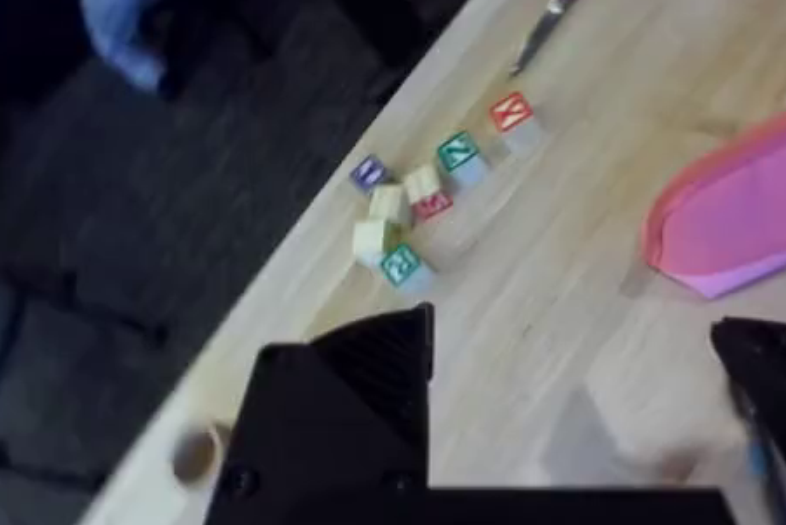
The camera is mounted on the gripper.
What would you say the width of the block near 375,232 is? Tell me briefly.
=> Width-wise, the block near 375,232 comes in at 3.8 cm.
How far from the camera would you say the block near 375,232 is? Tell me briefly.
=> The estimated depth of the block near 375,232 from the camera is 54.3 cm.
